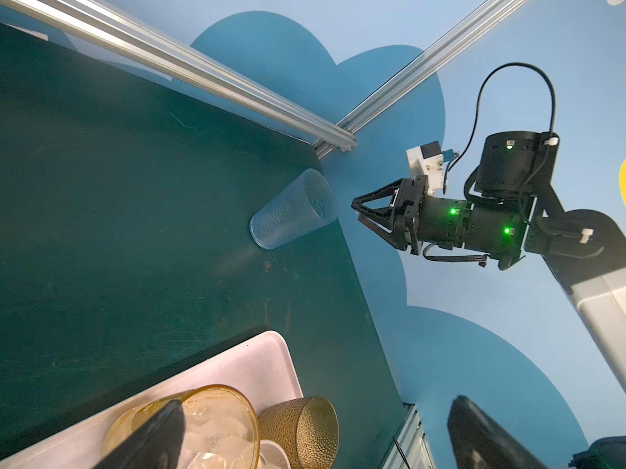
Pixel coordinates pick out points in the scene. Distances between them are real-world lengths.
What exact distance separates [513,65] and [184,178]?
649 millimetres

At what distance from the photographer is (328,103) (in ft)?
2.062

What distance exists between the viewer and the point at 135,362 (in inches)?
10.68

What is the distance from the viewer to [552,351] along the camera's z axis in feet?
1.641

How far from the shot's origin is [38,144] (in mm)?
276

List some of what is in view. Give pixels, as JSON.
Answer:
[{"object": "blue glass", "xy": [292, 213]}]

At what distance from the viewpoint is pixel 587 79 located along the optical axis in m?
0.478

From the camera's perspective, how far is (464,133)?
58.6cm

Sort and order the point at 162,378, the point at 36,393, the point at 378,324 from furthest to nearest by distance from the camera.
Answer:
the point at 378,324
the point at 162,378
the point at 36,393

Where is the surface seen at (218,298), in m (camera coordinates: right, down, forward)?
(-0.131, 0.084, 0.365)

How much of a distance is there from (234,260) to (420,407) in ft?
2.003

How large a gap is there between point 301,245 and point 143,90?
0.338 metres

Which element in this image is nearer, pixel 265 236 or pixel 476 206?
pixel 476 206

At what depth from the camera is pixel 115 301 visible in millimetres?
277

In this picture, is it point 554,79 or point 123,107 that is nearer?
point 123,107

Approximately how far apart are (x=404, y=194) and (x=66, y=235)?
368 millimetres

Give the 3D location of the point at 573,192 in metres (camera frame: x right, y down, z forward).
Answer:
(0.491, -0.074, 0.489)

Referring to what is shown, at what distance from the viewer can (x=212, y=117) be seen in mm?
470
